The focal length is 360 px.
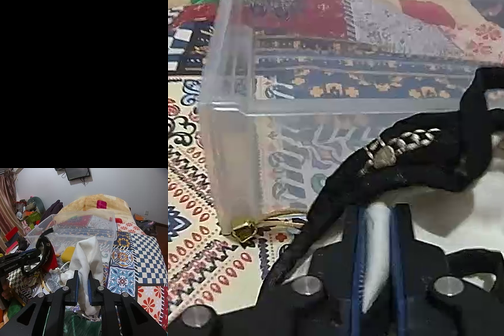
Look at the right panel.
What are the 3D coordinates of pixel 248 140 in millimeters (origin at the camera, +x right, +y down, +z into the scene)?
(-29, -9, 119)

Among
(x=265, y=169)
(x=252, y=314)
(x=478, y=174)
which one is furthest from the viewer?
(x=265, y=169)

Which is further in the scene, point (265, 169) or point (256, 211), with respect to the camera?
point (256, 211)

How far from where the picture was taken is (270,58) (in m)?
0.256

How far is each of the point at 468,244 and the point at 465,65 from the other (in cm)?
22.5

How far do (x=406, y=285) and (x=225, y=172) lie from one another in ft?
0.257

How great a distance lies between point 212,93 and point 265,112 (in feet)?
0.060

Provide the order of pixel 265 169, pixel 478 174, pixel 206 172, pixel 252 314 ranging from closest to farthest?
1. pixel 252 314
2. pixel 478 174
3. pixel 265 169
4. pixel 206 172

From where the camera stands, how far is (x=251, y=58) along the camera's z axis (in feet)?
0.813

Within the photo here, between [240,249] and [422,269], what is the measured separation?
96mm

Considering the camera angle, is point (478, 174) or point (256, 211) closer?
point (478, 174)

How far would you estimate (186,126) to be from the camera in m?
0.201

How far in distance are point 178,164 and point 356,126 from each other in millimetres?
111

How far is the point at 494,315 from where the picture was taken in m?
0.066

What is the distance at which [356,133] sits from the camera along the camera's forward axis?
12.7cm

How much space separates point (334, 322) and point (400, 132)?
0.211 ft

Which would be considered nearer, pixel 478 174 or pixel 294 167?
pixel 478 174

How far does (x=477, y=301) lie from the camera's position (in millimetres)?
72

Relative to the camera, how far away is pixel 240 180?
136mm

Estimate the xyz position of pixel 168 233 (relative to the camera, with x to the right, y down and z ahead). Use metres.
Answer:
(-0.079, 0.032, 0.156)

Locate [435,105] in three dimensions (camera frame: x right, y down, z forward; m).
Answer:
(0.036, -0.022, 0.124)

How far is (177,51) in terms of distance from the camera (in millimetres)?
258

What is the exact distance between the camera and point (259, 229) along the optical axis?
16.7 cm
